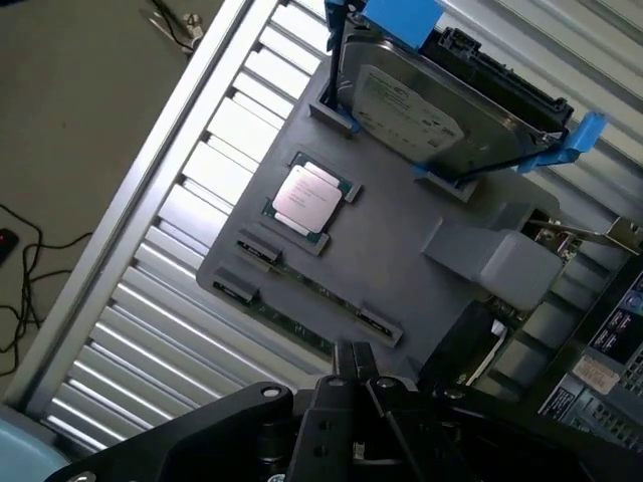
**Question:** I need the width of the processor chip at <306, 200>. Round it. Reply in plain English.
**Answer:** To grasp the processor chip at <306, 200>, the gripper must open about 4 cm.

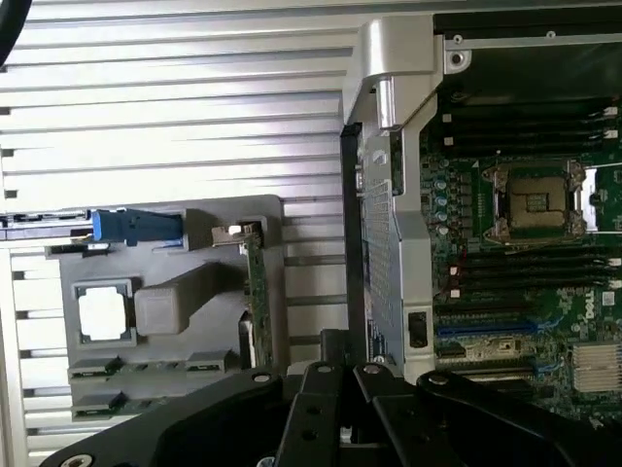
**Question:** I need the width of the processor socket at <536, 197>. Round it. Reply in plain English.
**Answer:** To grasp the processor socket at <536, 197>, the gripper must open about 8 cm.

